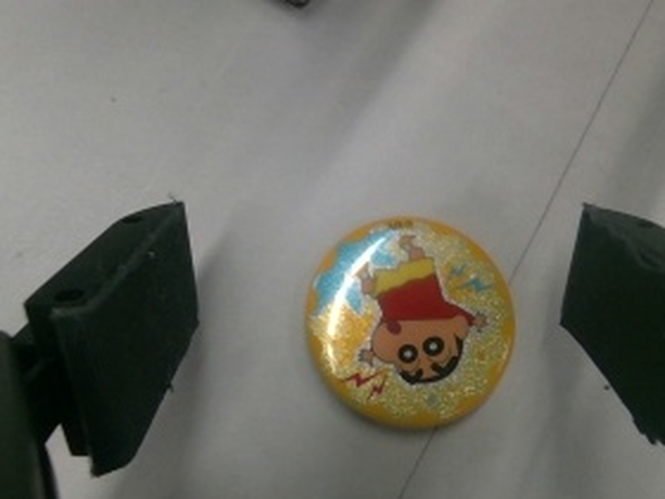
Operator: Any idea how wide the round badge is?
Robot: Looks like 4.3 cm.
